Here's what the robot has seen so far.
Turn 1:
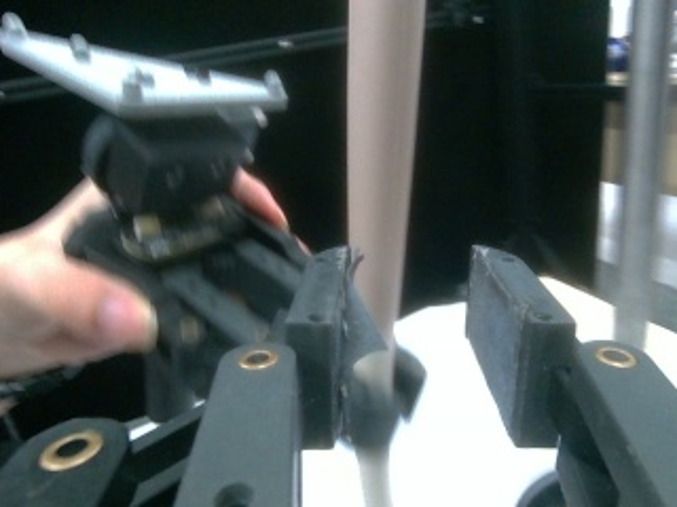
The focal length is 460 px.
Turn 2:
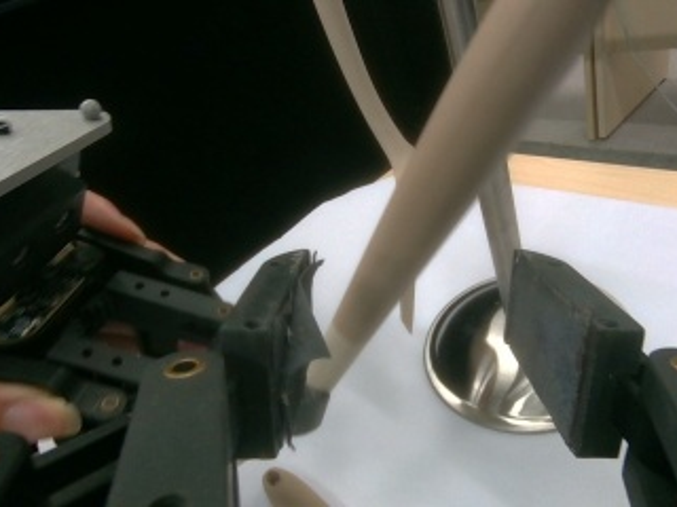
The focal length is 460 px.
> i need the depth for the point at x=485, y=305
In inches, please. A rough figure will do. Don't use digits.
Fourteen inches.
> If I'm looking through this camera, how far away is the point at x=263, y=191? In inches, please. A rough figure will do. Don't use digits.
Forty-three inches.
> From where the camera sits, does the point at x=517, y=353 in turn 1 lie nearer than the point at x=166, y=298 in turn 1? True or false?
True.
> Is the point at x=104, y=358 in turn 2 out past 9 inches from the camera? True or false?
False.
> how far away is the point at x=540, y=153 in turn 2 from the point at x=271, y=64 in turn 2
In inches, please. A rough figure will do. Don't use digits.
Forty-one inches.
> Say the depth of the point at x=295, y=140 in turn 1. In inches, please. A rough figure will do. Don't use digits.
Forty-two inches.
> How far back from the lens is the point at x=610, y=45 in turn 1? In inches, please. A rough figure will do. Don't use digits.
Forty-three inches.
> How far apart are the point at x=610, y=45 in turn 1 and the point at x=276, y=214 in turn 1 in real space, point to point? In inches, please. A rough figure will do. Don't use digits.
Forty-eight inches.
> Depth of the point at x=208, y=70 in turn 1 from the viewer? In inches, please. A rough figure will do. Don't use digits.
Thirty-eight inches.
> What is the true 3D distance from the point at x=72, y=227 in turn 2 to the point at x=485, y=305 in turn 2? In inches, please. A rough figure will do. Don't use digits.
Eleven inches.
